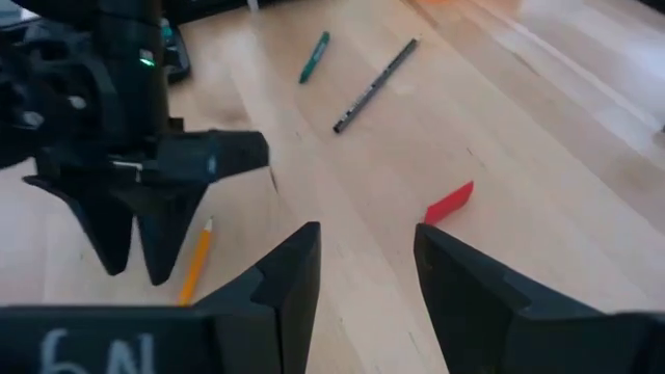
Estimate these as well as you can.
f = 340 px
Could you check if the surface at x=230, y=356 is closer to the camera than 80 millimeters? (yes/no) Yes
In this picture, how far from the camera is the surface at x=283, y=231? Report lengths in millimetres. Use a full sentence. From where the picture was taken, the surface at x=283, y=231 is about 259 millimeters away.
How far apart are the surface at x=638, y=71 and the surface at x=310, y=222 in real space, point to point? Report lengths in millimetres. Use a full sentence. Between the surface at x=638, y=71 and the surface at x=310, y=222, the distance is 408 millimeters.
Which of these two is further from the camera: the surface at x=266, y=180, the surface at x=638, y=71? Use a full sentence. Comparing how far the surface at x=266, y=180 and the surface at x=638, y=71 are from the camera, the farther is the surface at x=638, y=71.
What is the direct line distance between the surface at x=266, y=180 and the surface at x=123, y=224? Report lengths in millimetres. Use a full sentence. Measured in 3D, the distance from the surface at x=266, y=180 to the surface at x=123, y=224 is 109 millimeters.
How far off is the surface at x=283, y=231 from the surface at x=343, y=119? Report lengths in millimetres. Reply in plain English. Straight-line distance, the surface at x=343, y=119 to the surface at x=283, y=231: 120 millimeters.
